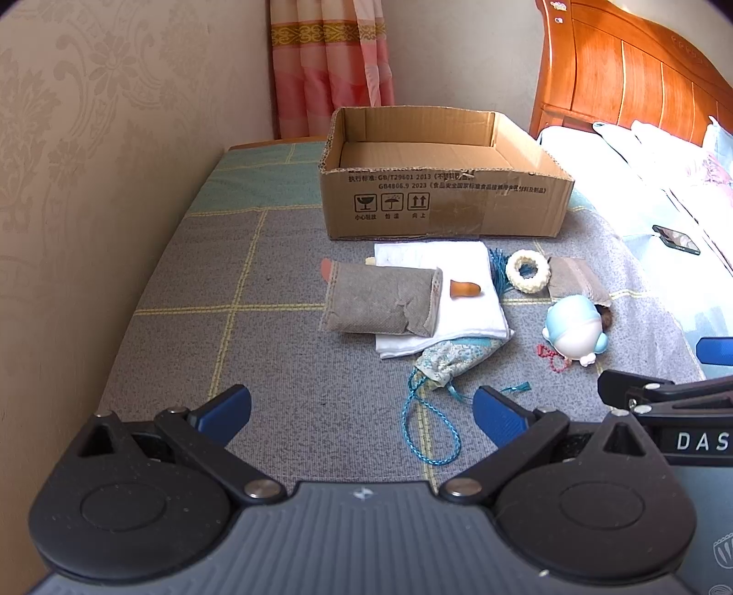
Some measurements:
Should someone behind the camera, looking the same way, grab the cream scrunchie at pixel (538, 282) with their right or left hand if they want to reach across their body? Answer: left
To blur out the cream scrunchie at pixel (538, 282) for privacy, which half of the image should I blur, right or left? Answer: right
